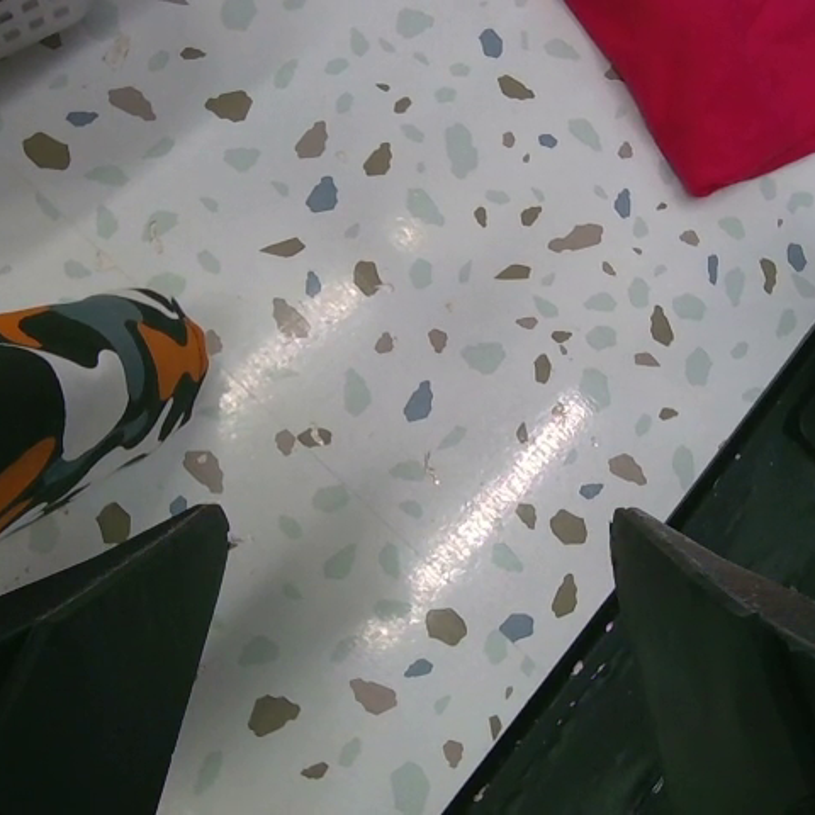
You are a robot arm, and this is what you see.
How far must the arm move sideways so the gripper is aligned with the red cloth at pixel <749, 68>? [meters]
Should be 0.162 m to the right.

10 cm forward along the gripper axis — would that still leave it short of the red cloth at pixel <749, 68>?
yes

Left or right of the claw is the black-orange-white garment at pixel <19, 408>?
I'd say left.

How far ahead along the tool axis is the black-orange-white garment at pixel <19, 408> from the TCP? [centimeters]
0.5 cm ahead.

